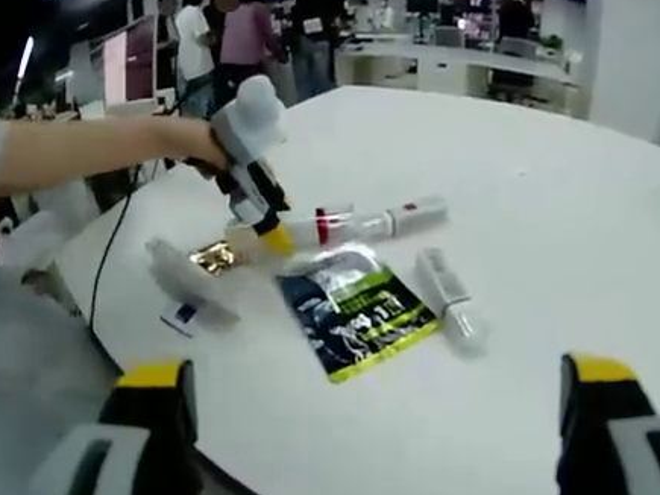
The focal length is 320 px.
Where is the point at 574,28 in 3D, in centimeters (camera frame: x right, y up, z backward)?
(376.6, 347.2, -302.3)

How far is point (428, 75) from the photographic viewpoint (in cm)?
204.1

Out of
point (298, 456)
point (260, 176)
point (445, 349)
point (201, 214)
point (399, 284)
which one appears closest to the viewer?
point (298, 456)

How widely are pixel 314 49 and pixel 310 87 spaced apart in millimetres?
324

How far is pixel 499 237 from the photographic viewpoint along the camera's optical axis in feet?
1.215

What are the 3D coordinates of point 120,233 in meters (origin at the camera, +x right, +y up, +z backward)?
(-0.376, 0.016, -0.481)

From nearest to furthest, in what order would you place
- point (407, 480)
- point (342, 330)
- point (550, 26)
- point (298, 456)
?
1. point (407, 480)
2. point (298, 456)
3. point (342, 330)
4. point (550, 26)

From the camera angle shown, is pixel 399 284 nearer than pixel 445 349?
No

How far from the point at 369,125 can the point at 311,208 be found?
378 mm

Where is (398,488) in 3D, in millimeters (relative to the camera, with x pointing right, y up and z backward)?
(40, -175, -178)

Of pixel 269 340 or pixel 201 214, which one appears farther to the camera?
pixel 201 214

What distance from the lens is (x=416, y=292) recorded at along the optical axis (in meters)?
0.322

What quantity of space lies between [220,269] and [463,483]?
13.52 inches

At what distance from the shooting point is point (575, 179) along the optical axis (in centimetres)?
46.2

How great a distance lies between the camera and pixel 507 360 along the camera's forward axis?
0.242 m

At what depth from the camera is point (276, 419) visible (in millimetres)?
234

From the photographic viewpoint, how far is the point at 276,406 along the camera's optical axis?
24.4 cm

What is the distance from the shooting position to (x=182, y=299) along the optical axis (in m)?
0.350

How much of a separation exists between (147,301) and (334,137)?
0.521 m

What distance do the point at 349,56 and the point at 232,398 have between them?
3038 millimetres

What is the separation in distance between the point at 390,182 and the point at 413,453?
0.406m

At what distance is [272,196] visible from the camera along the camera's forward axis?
15.66 inches

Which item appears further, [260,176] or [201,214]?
[201,214]
